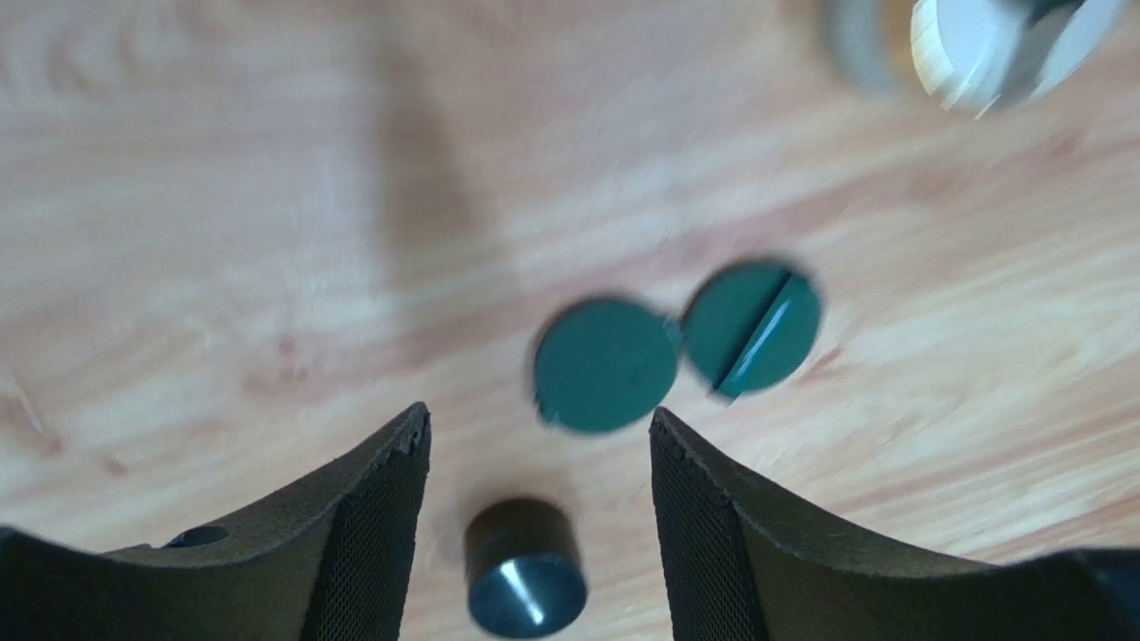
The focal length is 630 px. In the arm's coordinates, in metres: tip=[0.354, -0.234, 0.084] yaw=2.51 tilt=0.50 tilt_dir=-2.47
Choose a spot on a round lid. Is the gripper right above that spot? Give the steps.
Round lid: at (604, 360)
Spot straight below the gripper: (510, 315)
Error right in the picture ~ 0.032 m
Error up in the picture ~ -0.016 m
Picture right, in the arm's axes = (cos(yaw), sin(yaw)) = (cos(2.51), sin(2.51)) = (-0.807, 0.590)
Picture up, in the arm's axes = (-sin(yaw), cos(yaw)) = (-0.590, -0.807)
Move = error right * picture right + error up * picture up = 0.032 * (-0.807, 0.590) + (-0.016) * (-0.590, -0.807) = (-0.016, 0.032) m
Target = tip + move = (0.354, -0.234) + (-0.016, 0.032) = (0.338, -0.202) m
Length of the move = sqrt((-0.016)**2 + 0.032**2) = 0.036 m
Lined up (within 0.02 m)? 0.036 >= 0.02, so no
